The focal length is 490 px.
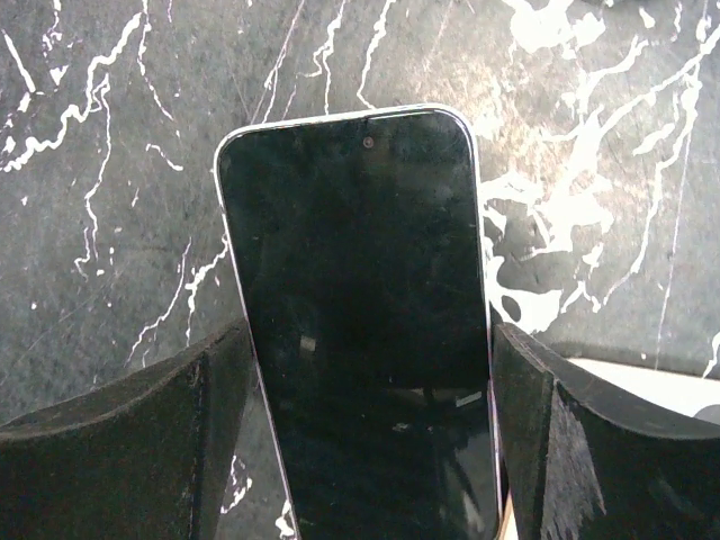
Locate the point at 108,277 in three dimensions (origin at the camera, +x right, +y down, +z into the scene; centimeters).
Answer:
(-8.4, 0.3, 17.1)

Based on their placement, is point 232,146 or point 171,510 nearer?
point 171,510

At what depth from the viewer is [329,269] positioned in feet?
0.483

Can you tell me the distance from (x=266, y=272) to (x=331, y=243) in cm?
2.3

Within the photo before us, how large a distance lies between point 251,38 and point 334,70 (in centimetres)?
2.6

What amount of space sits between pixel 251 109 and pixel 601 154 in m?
0.104

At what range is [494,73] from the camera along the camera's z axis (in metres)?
0.136

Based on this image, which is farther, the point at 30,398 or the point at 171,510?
the point at 30,398

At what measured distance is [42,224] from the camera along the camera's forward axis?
0.559 feet

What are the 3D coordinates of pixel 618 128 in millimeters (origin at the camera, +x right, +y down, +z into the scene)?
(74, -40, 133)

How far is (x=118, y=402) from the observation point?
0.086m

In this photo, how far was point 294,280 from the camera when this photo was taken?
0.151 metres

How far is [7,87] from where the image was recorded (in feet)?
0.530

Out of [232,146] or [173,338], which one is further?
[173,338]

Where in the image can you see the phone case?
(651, 392)

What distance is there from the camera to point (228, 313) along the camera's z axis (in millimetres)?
166

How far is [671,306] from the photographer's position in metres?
0.141

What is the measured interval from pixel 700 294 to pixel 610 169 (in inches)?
1.87
